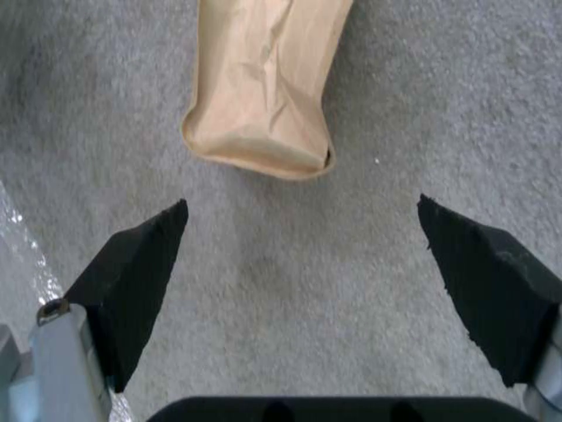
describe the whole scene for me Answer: a creased brown paper bag lies on a grey speckled surface, running off the top of the picture. two black gripper fingers reach in from the lower left and right, with nothing held between them. there's also a strip of shiny, clear plastic-looking material along the left edge.
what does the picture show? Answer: a brown paper bag on a grey surface, seen from above with a gripper's open black fingers in the lower part of the view.
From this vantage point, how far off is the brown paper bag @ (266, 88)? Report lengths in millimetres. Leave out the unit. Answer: 155
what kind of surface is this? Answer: it's a grey, speckled surface that looks like carpet.
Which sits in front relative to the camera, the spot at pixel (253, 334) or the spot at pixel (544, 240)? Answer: spot at pixel (544, 240)
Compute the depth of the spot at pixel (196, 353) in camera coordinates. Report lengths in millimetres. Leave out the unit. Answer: 284
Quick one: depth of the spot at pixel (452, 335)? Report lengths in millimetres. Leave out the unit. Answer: 219
